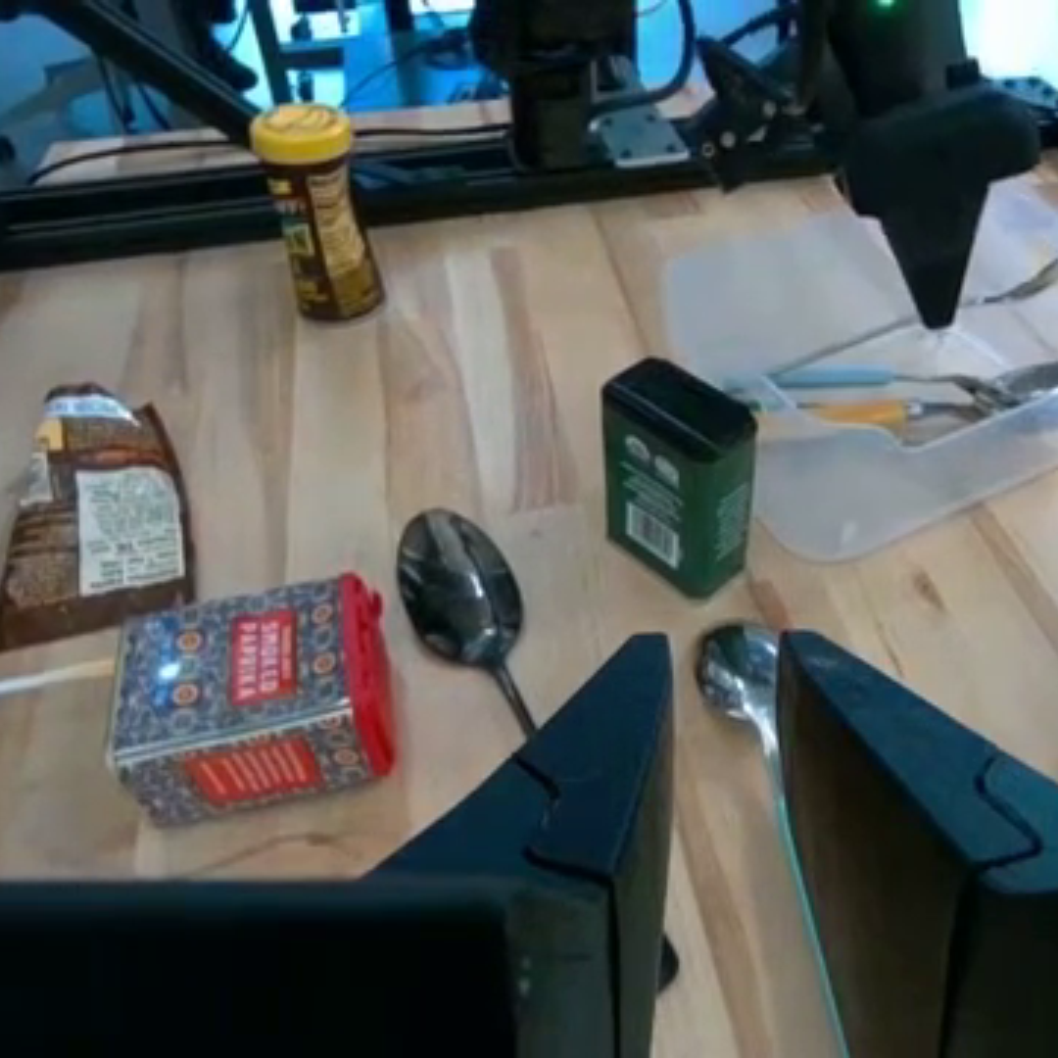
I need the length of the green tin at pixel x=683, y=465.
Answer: 8.8 centimeters or so.
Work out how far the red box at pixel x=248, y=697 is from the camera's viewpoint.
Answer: About 30.6 centimeters from the camera.
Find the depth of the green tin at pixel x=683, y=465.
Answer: Maybe 34.3 centimeters.
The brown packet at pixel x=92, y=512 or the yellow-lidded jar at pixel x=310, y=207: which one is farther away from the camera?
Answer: The yellow-lidded jar is the farther one.
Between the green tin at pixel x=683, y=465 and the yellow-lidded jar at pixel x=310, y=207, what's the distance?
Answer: That's roughly 27.4 centimeters.
